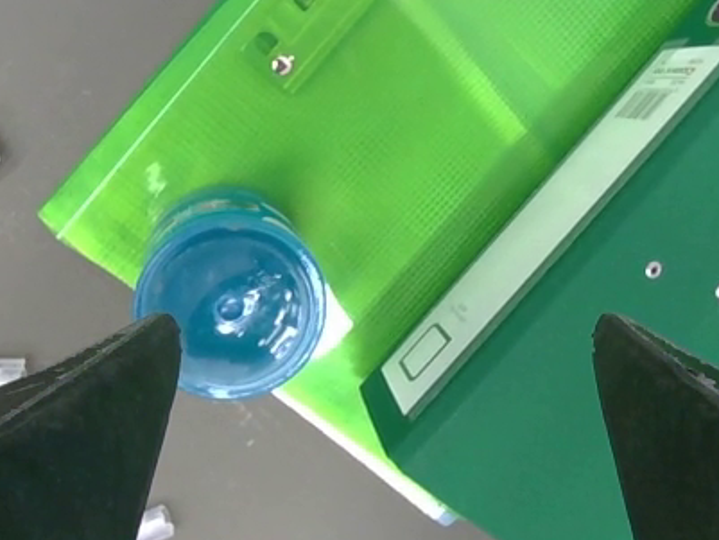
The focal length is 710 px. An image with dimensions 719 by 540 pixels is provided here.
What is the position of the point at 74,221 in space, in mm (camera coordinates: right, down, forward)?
(-116, -20, 292)

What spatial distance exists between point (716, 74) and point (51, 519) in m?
0.255

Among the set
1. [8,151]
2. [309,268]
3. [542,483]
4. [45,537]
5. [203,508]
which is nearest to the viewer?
[45,537]

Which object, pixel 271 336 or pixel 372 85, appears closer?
pixel 271 336

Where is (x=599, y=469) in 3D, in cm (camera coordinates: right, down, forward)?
(9.4, 7.7, 27.1)

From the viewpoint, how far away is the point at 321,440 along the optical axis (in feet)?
1.110

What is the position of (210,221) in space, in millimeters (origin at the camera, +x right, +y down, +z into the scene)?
(-49, -16, 235)

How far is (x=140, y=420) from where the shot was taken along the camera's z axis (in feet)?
0.430

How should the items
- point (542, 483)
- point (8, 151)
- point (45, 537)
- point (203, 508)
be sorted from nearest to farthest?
point (45, 537) → point (542, 483) → point (8, 151) → point (203, 508)

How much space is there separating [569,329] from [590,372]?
20 mm

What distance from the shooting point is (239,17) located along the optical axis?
28.1 centimetres

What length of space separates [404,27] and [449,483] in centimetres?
18.5

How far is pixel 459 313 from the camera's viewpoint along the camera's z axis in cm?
28.7

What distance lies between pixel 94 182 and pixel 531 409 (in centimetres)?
19.5

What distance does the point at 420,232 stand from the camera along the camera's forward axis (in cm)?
31.8

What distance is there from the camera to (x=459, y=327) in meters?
0.279

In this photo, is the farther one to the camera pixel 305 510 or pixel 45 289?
pixel 305 510

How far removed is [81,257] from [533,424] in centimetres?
19.6

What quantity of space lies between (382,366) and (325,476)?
70mm

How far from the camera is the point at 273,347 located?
0.799ft

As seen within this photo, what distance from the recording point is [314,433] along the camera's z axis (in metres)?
0.337

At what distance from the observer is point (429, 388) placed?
10.53 inches

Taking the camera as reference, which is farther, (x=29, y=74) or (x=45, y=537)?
(x=29, y=74)
